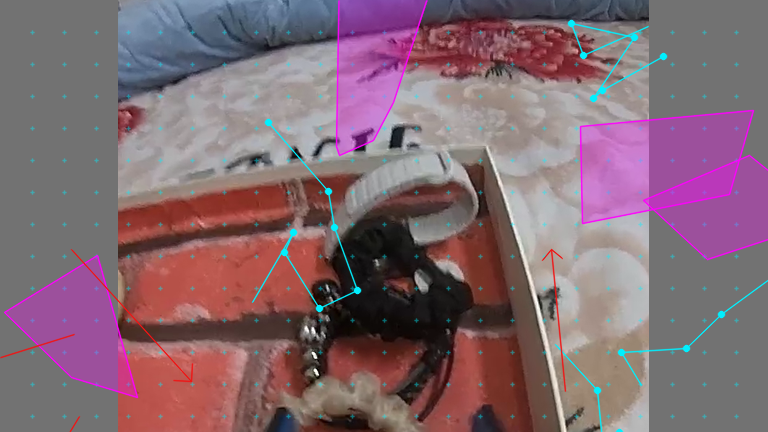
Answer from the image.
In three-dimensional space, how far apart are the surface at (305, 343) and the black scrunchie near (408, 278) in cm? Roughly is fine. roughly 6 cm
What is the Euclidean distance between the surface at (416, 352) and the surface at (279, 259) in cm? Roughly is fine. roughly 10 cm
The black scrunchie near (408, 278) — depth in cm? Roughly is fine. roughly 20 cm
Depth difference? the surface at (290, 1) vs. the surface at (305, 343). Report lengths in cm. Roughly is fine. roughly 39 cm
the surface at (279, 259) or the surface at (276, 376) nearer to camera the surface at (276, 376)
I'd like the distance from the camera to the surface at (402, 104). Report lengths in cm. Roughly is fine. roughly 38 cm
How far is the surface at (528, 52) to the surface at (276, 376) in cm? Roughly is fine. roughly 44 cm
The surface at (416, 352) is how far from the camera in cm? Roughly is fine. roughly 19 cm
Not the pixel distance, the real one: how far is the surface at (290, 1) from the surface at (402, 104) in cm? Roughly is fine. roughly 32 cm
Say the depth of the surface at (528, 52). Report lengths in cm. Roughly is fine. roughly 47 cm
